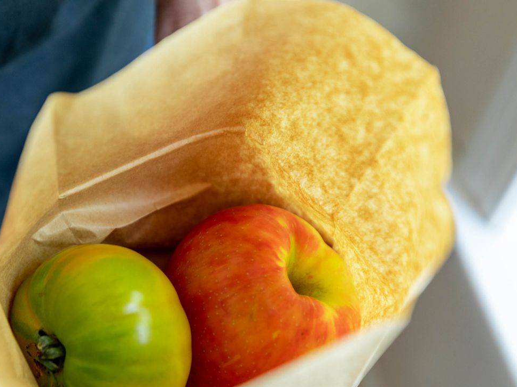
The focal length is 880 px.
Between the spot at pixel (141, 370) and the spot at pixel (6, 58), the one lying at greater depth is the spot at pixel (6, 58).
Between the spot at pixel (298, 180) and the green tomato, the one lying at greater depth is the spot at pixel (298, 180).
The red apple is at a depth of 340mm.
